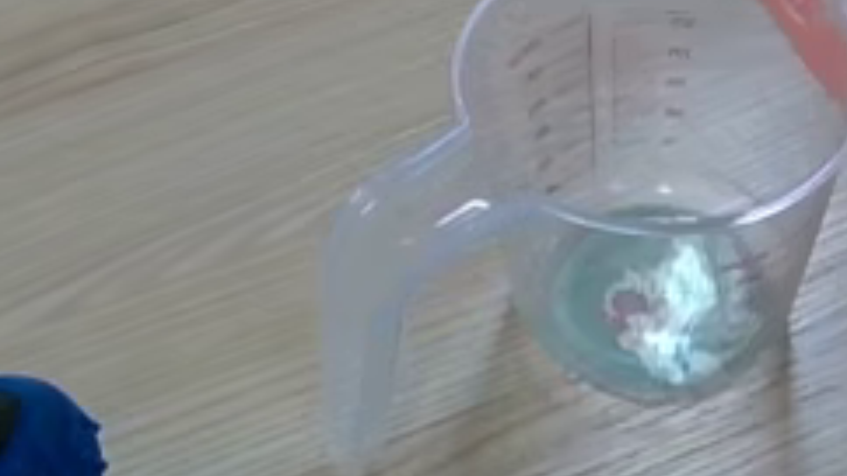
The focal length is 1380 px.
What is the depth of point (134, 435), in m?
0.363
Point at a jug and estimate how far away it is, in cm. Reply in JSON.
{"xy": [645, 141], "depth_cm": 37.7}
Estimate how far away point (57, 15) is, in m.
0.454
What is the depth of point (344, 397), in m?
0.337
